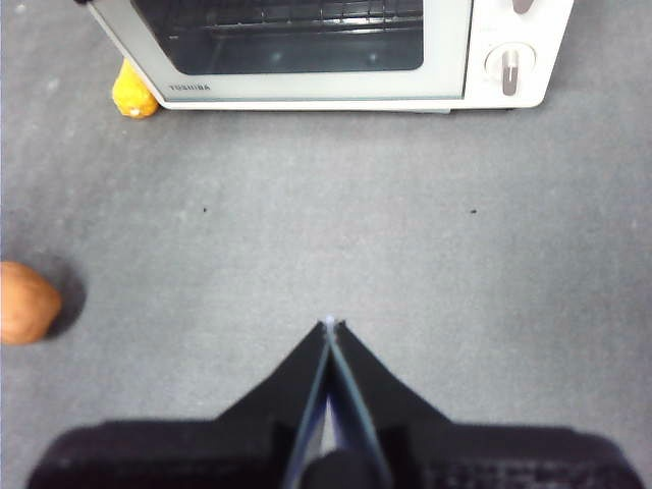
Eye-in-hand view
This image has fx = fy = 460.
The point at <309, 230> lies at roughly 411 mm from the camera.
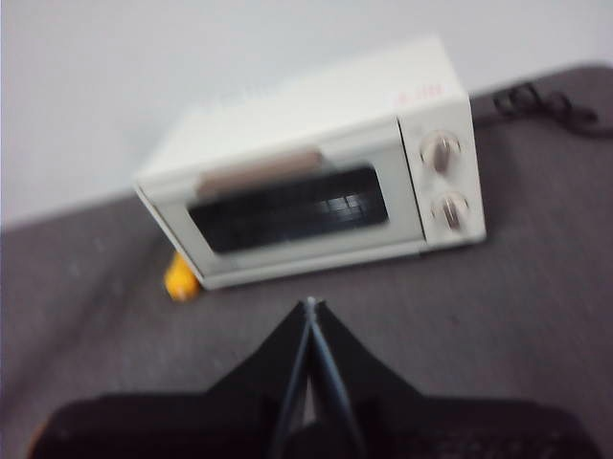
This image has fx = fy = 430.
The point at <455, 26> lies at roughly 750 mm from the camera.
